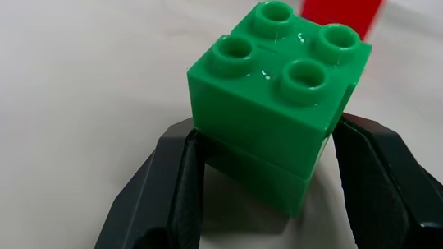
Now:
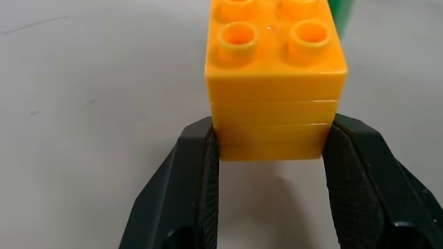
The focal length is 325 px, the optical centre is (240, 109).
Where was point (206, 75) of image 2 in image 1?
moved
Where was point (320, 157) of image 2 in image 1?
on the gripper
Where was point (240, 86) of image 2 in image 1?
moved
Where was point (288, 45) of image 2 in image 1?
moved
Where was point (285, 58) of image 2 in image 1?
moved
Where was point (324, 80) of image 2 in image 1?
moved
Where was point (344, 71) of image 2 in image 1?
moved
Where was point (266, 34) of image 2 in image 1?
moved
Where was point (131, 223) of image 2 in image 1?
on the gripper
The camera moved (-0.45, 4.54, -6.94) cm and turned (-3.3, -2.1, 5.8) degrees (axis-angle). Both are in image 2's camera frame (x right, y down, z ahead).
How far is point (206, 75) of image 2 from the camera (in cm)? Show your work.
Same point in image 1: it moved, so can't triangulate
Estimated depth ≈ 7.7 cm
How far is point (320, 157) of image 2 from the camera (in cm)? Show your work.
Same point in image 1: it moves with the camera, so can't triangulate
Estimated depth ≈ 10.1 cm
